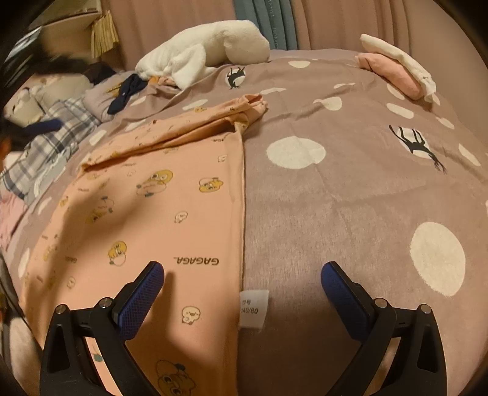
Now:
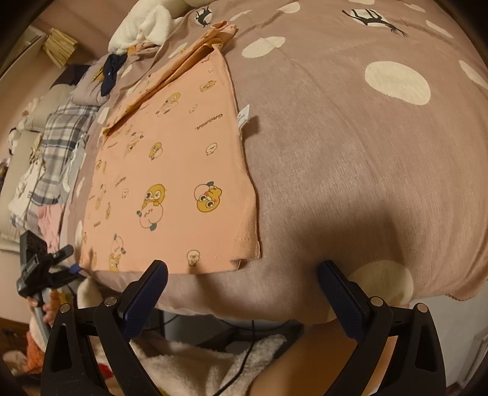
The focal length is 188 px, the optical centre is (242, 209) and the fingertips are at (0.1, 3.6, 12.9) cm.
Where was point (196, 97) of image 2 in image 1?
[191, 196]
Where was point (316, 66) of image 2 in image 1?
[360, 218]
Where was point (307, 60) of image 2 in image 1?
[350, 201]
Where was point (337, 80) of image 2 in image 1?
[382, 253]
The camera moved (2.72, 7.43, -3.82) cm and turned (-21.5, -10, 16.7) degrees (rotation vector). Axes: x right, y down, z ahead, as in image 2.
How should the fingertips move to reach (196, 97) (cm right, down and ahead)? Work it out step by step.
Same point in image 1: (191, 196)
Lens distortion: too large to triangulate
Estimated depth ~ 19.2 cm
Right of the camera ~ -5.5 cm
Down from the camera ~ -13.5 cm
From the fingertips = (right, down, depth) - fingertips = (-5.5, -13.5, 19.2) - (0.1, 3.6, 12.9) = (-5.6, -17.1, 6.3) cm
Between the fingers? no
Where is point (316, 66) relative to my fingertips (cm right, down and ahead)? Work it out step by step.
Same point in image 1: (360, 218)
Lens distortion: significant, but it mostly cancels in the depth
With the camera's turn undone = (360, 218) rotated by (21.5, 10, -16.7) degrees = (413, 91)
Parallax in x = 413 - 316 = 97 px
Pixels from centre = 413 - 242 = 171 px
Depth = (focal length * move right - pixels from centre * move ahead) / parallax = (188 * 2.72 - 171 * (-3.82)) / 97 = (511.36 - (-653.22)) / 97 = 1164.58 / 97 = 12.0 cm
Right of the camera ~ 6.4 cm
Down from the camera ~ -12.6 cm
From the fingertips = (right, down, depth) - fingertips = (6.4, -12.6, 12.0) - (0.1, 3.6, 12.9) = (6.3, -16.2, -0.9) cm
Between the fingers? no
